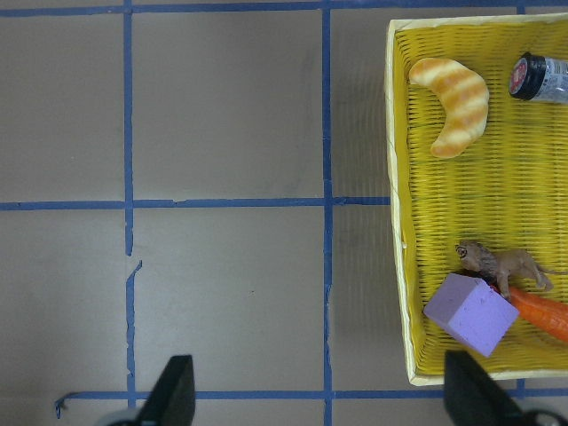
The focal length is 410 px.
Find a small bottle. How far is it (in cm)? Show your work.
Pixel: (539, 77)
Edges: (537, 101), (542, 56)
Size in the image = √((542 - 537)² + (101 - 56)²) = 45 px
Actual size ≈ 4.7 cm
Depth = focal length × actual size / size in the image = 410 × 4.7 / 45 = 42.8 cm
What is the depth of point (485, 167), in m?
0.486
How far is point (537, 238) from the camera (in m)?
0.486
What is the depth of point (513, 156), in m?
0.486
